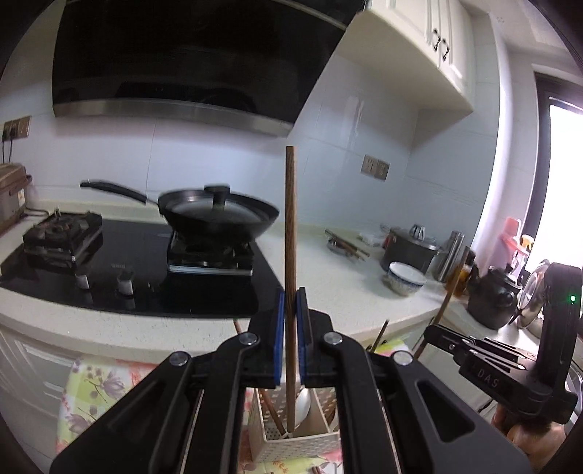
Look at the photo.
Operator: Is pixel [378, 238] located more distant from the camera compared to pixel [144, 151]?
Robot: yes
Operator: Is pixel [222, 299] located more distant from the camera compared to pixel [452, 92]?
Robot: no
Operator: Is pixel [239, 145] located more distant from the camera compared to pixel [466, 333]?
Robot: yes
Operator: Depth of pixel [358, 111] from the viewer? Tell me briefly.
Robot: Maybe 86 cm.
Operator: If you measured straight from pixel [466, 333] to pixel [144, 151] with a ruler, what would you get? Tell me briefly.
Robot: Approximately 127 cm.
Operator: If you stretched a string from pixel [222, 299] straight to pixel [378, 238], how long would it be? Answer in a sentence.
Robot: I'd say 88 cm.
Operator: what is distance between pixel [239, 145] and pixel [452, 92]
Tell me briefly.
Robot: ~94 cm
